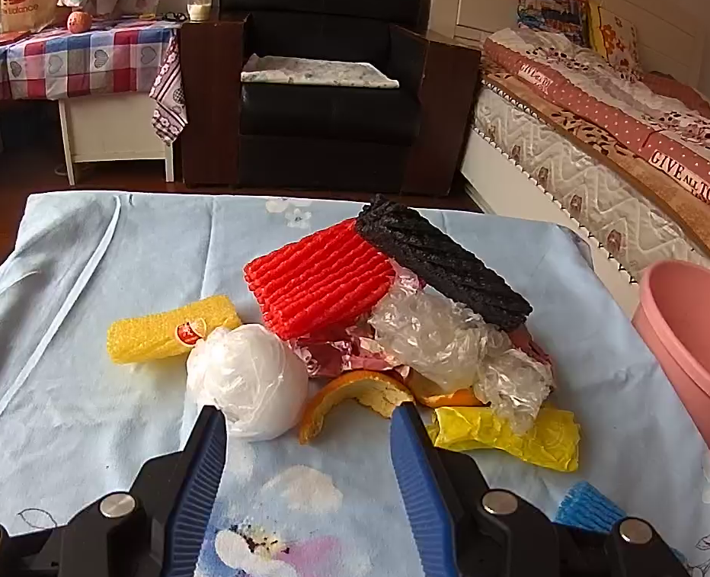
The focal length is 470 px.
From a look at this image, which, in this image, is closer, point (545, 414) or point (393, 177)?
point (545, 414)

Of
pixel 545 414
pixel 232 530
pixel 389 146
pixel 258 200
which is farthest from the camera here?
pixel 389 146

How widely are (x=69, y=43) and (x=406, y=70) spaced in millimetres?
1099

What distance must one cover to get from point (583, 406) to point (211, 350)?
23.9 cm

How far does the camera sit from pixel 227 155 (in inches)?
54.25

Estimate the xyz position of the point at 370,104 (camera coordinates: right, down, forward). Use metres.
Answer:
(0.055, -0.558, 1.349)

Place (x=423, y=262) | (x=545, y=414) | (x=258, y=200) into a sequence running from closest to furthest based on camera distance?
1. (x=423, y=262)
2. (x=545, y=414)
3. (x=258, y=200)

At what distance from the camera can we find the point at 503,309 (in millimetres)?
228

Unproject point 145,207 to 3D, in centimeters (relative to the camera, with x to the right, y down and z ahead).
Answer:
(-18.2, -7.2, 37.7)

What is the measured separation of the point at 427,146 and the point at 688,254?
37.75 inches

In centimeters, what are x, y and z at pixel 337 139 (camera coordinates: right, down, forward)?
(-4.7, -45.9, 139.7)

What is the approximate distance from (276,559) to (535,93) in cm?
132.3

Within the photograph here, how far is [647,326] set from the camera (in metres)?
0.34

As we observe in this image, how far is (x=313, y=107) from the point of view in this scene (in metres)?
1.31

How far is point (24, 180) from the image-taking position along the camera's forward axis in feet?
4.57

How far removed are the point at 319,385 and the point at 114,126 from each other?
142.4cm

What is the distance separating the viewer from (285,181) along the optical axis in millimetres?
1459

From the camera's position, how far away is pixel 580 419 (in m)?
0.28

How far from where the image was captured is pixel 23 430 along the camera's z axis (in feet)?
0.67

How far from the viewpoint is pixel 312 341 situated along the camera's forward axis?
0.25 m

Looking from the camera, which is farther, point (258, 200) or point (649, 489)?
point (258, 200)

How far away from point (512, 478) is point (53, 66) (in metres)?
1.53

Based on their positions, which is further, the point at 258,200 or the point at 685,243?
the point at 685,243
